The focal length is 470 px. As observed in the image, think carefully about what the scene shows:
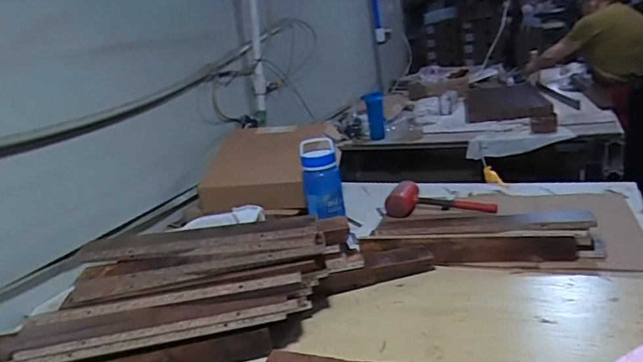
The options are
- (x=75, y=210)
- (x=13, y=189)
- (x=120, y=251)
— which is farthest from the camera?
(x=75, y=210)

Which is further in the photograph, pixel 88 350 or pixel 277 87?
pixel 277 87

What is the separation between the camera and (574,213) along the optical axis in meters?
1.043

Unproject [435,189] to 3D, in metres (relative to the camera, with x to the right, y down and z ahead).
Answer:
(0.391, 0.030, 1.592)

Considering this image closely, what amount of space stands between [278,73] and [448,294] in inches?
70.73

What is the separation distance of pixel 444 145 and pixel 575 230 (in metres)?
1.520

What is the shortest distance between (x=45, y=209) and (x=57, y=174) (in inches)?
4.19

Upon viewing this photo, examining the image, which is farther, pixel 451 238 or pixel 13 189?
pixel 13 189

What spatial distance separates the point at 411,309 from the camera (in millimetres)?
921

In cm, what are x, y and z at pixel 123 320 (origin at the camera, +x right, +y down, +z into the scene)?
(-34.2, 24.1, 80.4)

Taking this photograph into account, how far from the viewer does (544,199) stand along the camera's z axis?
1377 millimetres

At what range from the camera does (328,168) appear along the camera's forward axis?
1276 mm

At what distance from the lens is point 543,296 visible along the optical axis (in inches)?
34.96

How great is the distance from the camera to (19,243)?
1265mm

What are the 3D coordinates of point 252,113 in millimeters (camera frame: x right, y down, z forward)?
(-325, -322, 2211)

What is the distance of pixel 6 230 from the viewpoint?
1229 mm

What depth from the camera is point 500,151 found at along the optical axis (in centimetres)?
207.2

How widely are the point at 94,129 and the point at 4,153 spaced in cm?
25.9

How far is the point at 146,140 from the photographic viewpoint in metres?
1.567

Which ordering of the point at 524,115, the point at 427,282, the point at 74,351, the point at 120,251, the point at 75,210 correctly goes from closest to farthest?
the point at 74,351, the point at 120,251, the point at 427,282, the point at 75,210, the point at 524,115

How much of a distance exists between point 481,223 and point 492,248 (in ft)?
0.216

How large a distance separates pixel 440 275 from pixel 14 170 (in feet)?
3.746
